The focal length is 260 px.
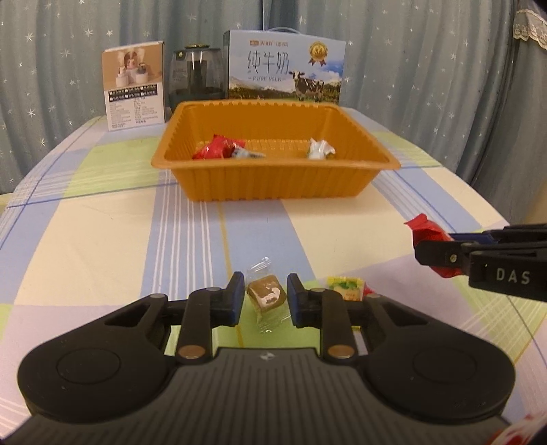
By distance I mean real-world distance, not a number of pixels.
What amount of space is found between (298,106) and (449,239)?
327 millimetres

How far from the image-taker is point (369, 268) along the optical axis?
224mm

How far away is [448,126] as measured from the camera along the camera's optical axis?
90.3 centimetres

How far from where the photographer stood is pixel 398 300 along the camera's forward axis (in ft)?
0.640

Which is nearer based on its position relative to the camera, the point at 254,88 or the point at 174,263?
the point at 174,263

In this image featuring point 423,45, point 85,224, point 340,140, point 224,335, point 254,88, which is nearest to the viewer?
point 224,335

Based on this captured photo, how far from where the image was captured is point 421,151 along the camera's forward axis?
18.59 inches

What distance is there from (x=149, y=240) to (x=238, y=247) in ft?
0.293

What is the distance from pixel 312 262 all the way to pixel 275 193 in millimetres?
97

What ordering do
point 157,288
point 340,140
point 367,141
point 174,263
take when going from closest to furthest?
point 157,288
point 174,263
point 367,141
point 340,140

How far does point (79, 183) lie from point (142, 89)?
0.857 ft

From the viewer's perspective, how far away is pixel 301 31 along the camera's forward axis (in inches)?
23.04

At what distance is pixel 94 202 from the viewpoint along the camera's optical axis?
10.60 inches

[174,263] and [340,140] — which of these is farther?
[340,140]

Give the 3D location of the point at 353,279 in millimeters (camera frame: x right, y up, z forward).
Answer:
(73, -53, 201)

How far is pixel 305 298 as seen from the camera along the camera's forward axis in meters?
0.101

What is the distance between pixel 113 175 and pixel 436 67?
120.5 cm

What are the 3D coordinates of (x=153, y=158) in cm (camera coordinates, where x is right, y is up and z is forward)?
(-11.1, 5.7, 23.0)

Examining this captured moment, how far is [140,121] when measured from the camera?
18.94 inches

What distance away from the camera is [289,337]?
168 millimetres

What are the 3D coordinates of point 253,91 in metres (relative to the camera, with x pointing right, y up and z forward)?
(-0.030, 0.276, 0.515)

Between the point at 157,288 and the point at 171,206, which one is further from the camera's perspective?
the point at 171,206

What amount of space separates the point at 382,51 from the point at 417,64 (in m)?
0.246
